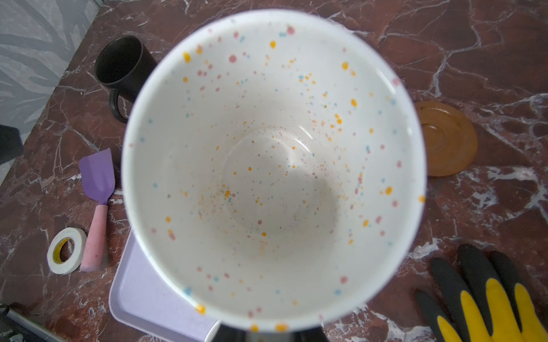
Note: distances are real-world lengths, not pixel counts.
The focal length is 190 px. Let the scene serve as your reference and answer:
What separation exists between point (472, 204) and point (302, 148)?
10.91 inches

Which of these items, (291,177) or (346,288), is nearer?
(346,288)

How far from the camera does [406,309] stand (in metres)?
0.234

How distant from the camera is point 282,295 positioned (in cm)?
6.2

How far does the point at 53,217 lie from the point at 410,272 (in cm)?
62.0

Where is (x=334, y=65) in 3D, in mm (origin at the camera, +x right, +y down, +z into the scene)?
(23, -34, 66)

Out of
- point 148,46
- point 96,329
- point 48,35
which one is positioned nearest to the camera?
point 96,329

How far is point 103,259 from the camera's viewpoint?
0.335 meters

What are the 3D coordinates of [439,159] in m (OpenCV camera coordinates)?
(0.236, -0.016, 0.263)

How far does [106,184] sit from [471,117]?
0.611 meters

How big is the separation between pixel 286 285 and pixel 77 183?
510 millimetres

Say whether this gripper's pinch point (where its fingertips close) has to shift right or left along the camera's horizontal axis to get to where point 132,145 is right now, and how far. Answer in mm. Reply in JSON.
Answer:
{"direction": "left", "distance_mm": 39}

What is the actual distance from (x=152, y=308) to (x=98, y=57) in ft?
1.257

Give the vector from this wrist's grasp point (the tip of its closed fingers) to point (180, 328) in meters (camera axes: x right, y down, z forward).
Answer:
(-0.121, 0.158, 0.181)

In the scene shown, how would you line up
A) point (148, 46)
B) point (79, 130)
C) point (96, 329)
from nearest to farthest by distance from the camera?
1. point (96, 329)
2. point (79, 130)
3. point (148, 46)

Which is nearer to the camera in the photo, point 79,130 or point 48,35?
point 79,130

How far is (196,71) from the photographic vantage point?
0.067 meters

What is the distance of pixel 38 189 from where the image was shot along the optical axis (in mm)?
411

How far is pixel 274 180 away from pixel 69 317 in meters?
0.439

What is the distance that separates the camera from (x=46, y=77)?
1.725ft

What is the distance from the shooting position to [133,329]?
291mm

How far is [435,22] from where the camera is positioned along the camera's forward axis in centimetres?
33.2

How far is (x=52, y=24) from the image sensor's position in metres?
0.520

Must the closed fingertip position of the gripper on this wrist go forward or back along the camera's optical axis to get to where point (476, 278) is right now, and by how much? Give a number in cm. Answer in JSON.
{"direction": "forward", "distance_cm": 11.6}

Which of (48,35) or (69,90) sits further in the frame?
(48,35)

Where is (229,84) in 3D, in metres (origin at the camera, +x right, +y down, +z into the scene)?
(-0.015, -0.033, 0.078)

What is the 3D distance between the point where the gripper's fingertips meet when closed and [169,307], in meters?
0.276
